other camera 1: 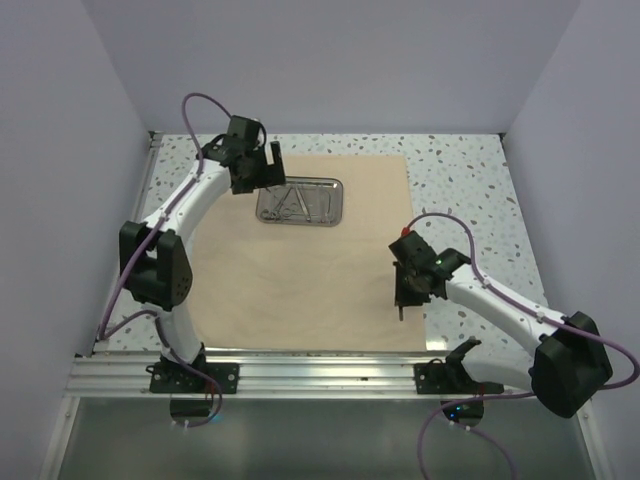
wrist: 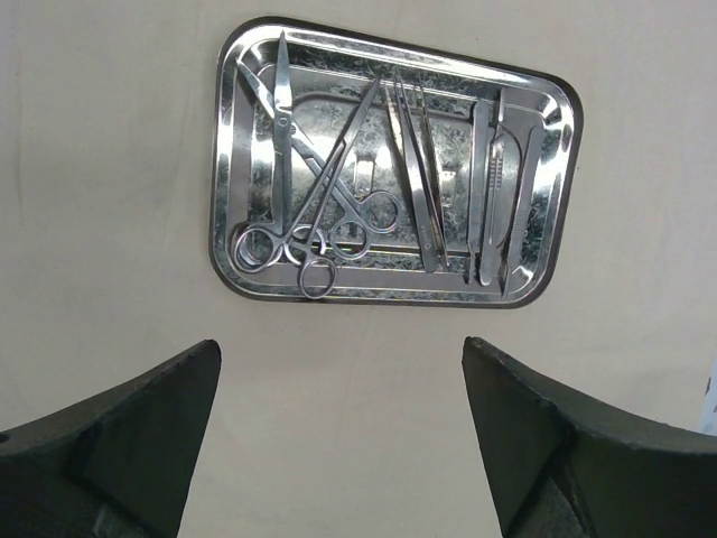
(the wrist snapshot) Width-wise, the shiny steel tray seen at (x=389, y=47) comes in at 16.6 cm.
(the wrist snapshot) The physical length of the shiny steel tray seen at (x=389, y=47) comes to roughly 24.9 cm.
